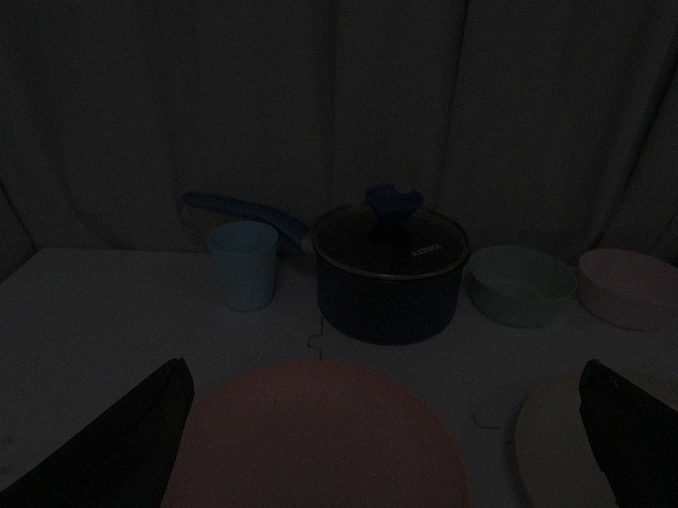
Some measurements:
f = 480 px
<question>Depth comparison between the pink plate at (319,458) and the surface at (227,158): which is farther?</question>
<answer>surface at (227,158)</answer>
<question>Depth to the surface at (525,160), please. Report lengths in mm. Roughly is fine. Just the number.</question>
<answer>549</answer>
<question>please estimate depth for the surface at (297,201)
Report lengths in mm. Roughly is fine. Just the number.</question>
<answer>586</answer>
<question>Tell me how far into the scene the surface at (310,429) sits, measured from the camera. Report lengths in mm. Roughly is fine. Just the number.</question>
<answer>401</answer>
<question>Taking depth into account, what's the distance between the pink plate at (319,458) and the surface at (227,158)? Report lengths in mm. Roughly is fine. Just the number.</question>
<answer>345</answer>
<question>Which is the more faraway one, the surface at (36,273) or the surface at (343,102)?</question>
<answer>surface at (36,273)</answer>
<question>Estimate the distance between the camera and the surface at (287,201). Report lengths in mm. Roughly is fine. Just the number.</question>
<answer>587</answer>
